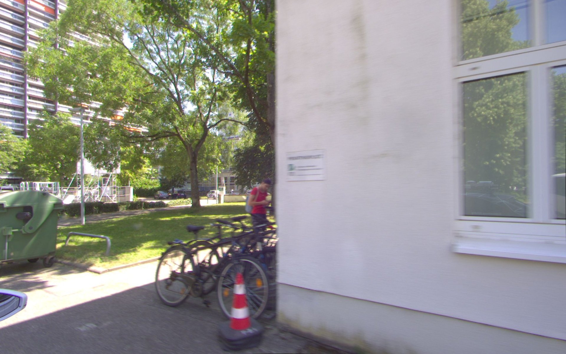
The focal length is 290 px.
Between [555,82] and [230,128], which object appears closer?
[555,82]

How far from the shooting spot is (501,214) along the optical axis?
2.75 m

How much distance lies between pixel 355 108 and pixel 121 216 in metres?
15.9

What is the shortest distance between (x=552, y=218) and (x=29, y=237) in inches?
290

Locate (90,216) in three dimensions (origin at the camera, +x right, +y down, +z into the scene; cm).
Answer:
(-1043, 176, 1568)

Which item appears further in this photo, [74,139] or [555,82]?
[74,139]

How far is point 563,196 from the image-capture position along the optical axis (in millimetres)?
2391

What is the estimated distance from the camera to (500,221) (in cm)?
264

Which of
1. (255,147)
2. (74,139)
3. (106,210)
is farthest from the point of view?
(255,147)

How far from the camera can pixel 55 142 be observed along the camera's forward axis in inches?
559

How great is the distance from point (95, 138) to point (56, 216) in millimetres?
11588

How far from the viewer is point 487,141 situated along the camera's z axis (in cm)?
281

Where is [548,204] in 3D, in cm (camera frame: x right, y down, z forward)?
(202, 16, 221)

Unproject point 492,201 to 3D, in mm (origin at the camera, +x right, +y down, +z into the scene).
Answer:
(2013, 177, 2781)

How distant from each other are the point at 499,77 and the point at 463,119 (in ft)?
1.31

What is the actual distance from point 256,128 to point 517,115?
1877 cm

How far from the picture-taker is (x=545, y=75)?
87.9 inches

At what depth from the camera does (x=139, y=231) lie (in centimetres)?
923

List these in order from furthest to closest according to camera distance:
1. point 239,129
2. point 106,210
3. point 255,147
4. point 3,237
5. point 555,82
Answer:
point 239,129, point 255,147, point 106,210, point 3,237, point 555,82

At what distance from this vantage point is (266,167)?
18308 mm

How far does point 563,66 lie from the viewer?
2170mm

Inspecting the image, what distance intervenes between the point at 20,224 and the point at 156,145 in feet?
52.8

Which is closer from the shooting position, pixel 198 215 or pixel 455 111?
pixel 455 111
